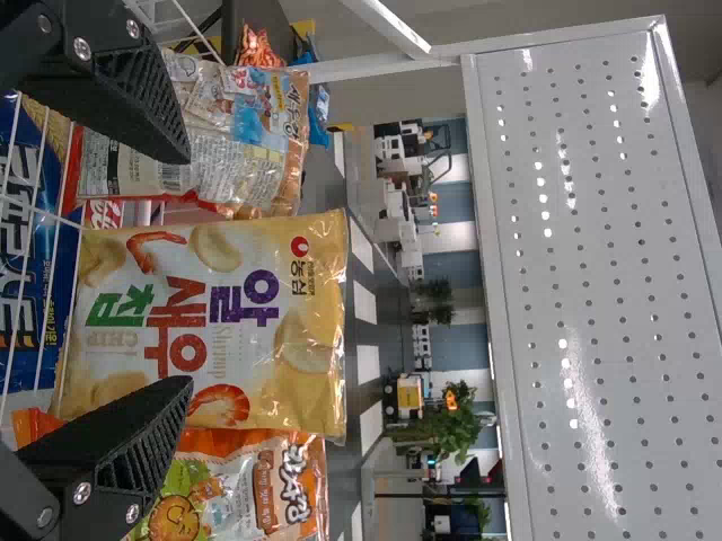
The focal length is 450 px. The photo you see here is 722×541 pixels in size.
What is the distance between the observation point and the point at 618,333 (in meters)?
0.361

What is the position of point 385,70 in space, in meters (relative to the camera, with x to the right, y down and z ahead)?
(0.020, -0.205, 0.458)

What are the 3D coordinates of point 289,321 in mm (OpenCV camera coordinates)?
(-60, 42, 348)

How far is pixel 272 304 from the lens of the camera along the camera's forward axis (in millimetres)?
348

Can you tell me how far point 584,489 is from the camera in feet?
1.120

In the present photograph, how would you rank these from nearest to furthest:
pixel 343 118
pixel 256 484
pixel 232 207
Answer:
pixel 256 484 → pixel 232 207 → pixel 343 118

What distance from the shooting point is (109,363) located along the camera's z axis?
33.9 cm

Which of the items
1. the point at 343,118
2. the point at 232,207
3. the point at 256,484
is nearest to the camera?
the point at 256,484

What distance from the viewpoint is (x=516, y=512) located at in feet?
1.131

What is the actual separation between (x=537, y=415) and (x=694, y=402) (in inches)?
4.65

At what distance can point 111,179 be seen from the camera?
36.9 centimetres

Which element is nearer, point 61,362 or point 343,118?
point 61,362

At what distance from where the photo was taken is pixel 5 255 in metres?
0.363

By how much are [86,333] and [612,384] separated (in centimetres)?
41.9

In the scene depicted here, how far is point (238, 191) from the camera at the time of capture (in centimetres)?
41.1

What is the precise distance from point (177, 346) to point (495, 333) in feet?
0.841

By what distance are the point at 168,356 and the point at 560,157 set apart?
371 mm

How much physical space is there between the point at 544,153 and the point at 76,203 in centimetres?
42.4

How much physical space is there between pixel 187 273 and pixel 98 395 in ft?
0.376

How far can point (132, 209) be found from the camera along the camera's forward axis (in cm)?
46.2

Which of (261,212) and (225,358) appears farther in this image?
(261,212)

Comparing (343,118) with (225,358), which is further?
(343,118)

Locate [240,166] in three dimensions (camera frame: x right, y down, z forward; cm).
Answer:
(-11.1, -9.1, 39.5)
